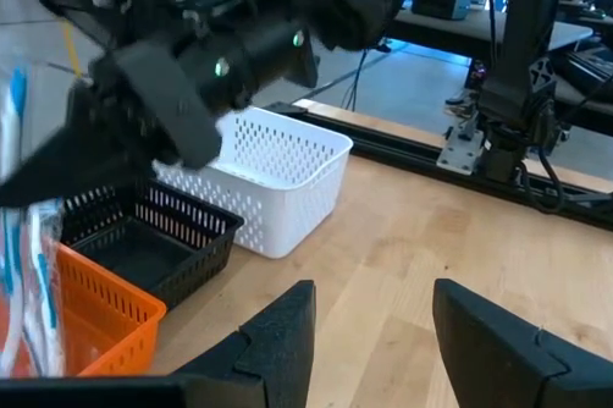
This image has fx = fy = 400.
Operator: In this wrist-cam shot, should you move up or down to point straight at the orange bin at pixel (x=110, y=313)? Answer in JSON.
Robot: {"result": "down"}
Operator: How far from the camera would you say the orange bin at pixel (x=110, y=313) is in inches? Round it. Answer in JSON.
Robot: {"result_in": 11}
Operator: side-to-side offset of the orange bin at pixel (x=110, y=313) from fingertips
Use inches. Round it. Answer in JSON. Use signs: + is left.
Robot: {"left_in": 7}
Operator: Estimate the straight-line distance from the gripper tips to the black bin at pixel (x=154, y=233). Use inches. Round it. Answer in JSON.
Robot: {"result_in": 13}
